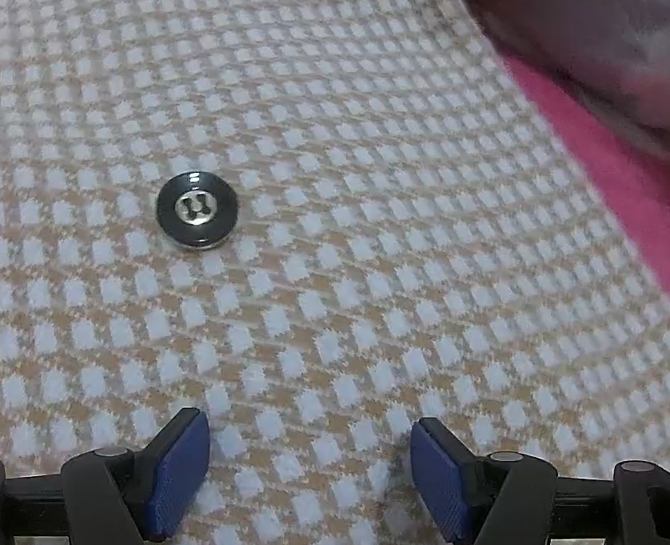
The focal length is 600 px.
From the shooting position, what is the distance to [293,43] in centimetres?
25.5

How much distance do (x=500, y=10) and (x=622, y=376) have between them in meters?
0.25

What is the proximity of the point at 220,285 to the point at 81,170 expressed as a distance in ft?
0.22

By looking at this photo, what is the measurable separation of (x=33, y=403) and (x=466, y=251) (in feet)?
0.51

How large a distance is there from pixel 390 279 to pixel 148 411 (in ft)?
0.29

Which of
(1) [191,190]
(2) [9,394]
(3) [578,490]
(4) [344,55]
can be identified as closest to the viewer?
(3) [578,490]

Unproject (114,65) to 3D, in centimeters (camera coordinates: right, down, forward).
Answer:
(-9.0, -8.6, 22.2)

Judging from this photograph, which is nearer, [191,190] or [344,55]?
[191,190]

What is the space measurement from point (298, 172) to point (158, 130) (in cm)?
5.4

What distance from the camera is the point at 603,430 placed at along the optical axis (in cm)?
18.7

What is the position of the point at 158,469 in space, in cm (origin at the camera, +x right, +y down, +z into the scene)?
(-3.1, 3.5, 9.8)

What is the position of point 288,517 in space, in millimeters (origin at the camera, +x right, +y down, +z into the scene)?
(-12, 65, 149)

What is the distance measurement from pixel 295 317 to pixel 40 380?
0.258 feet

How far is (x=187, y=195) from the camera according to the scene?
186 millimetres

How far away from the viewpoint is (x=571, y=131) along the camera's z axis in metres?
0.31

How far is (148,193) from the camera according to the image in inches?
7.55

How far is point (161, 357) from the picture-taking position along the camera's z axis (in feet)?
0.54

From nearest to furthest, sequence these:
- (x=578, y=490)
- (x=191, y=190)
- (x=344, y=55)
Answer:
1. (x=578, y=490)
2. (x=191, y=190)
3. (x=344, y=55)

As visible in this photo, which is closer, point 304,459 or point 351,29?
point 304,459

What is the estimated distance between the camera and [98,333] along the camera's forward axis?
6.33 inches

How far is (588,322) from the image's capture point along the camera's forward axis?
21.2cm

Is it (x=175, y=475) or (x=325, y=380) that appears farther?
(x=325, y=380)

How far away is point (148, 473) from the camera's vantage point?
0.10 m
